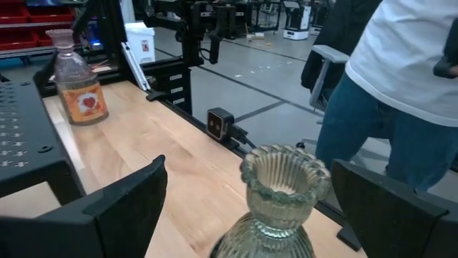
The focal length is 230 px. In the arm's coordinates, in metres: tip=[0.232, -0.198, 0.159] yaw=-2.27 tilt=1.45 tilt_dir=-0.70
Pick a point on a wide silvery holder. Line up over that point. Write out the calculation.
Wide silvery holder: pixel (285, 175)
Spot straight below the gripper: (252, 171)
Offset right in the picture ≈ 0.017 m
Offset up in the picture ≈ 0.002 m
Picture right, in the arm's axes = (cos(yaw), sin(yaw)) = (cos(-2.27), sin(-2.27)) = (-0.644, -0.765)
Picture up, in the arm's axes = (-sin(yaw), cos(yaw)) = (0.765, -0.644)
Move = offset right * picture right + offset up * picture up = 0.017 * (-0.644, -0.765) + 0.002 * (0.765, -0.644) = (-0.009, -0.014) m
Goal = tip + move = (0.232, -0.198) + (-0.009, -0.014) = (0.223, -0.212) m
Distance to move = sqrt((-0.009)^2 + (-0.014)^2) = 0.017 m
Already lined up (within 0.02 m)? 0.017 < 0.02, so yes
